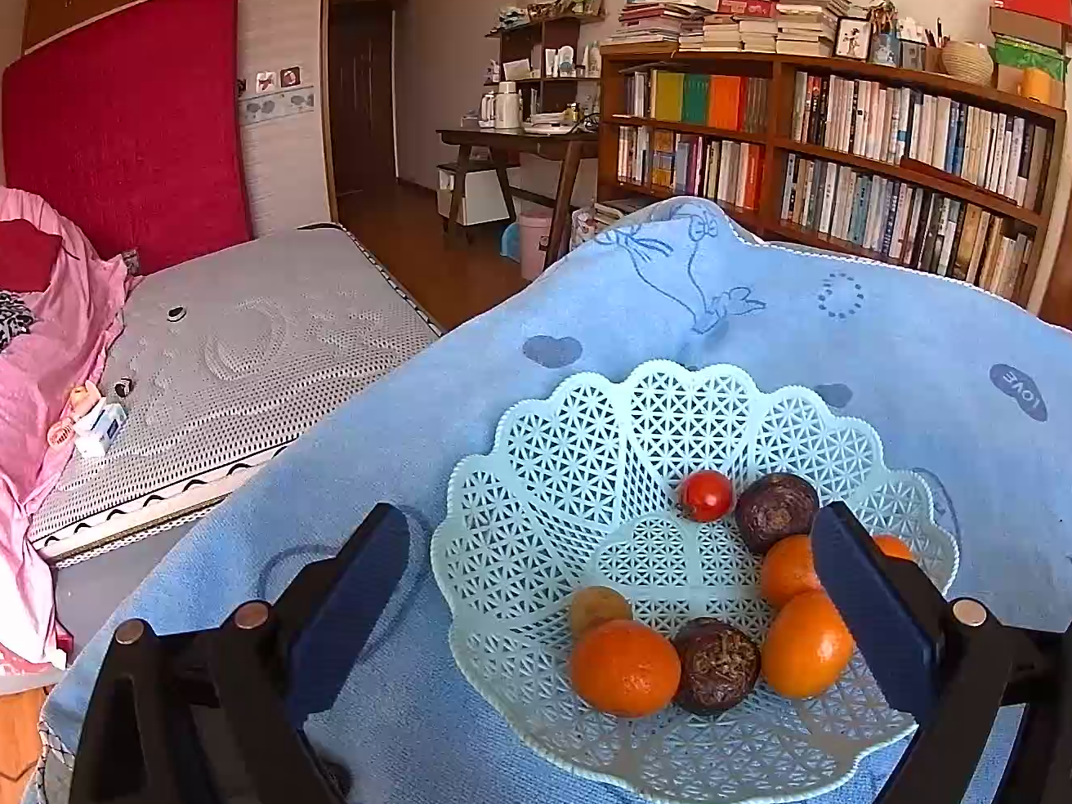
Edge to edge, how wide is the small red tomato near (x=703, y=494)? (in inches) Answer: Approx. 1.1 inches.
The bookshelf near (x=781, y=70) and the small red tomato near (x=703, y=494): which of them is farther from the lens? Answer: The bookshelf.
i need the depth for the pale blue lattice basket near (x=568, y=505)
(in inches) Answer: Approx. 9.3 inches.
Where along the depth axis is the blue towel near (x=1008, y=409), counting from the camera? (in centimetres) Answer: Approx. 32.3 centimetres.
